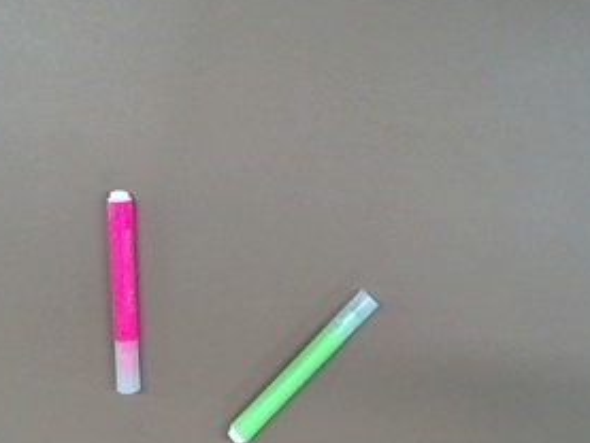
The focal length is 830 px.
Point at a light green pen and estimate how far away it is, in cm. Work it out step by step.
Position in the image: (329, 339)
Edge pixels: (232, 441), (370, 296)
Apparent size = sqrt((370 - 232)**2 + (441 - 296)**2) = 200 px
Physical size ~ 13.4 cm
Depth = focal length * physical size / apparent size = 830 * 13.4 / 200 = 55.6 cm
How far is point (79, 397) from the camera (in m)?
0.559
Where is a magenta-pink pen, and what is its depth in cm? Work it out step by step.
Position in the image: (120, 218)
Edge pixels: (120, 190), (127, 392)
Apparent size = sqrt((127 - 120)**2 + (392 - 190)**2) = 202 px
Physical size ~ 13.4 cm
Depth = focal length * physical size / apparent size = 830 * 13.4 / 202 = 55.1 cm
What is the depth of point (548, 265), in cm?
54.5
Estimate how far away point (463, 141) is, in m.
0.531
